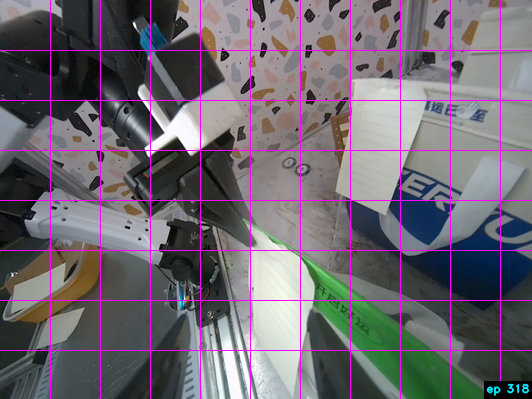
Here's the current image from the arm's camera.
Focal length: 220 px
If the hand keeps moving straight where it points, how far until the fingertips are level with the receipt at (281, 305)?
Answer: ~6.5 centimeters
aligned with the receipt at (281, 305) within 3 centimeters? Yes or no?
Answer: no
